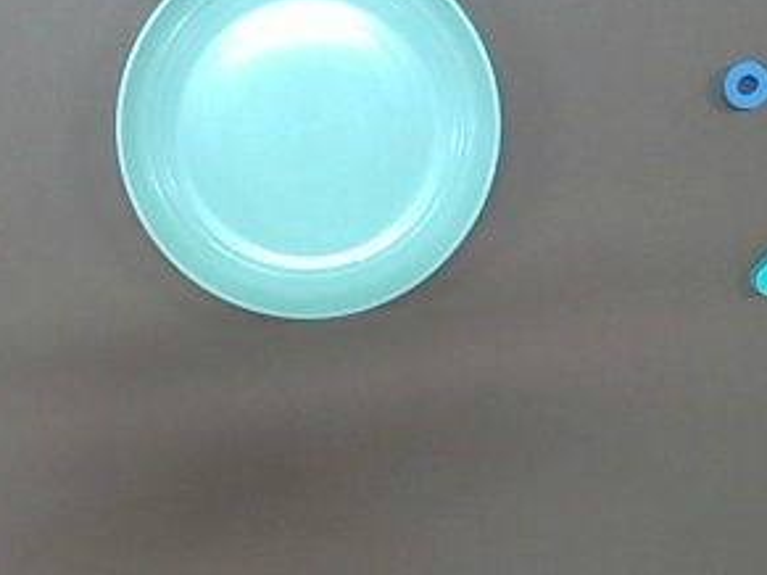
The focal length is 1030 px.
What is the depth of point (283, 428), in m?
0.57
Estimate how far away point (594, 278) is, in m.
0.56
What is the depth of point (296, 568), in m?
0.59
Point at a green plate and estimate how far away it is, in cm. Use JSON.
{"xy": [307, 101], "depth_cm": 54.4}
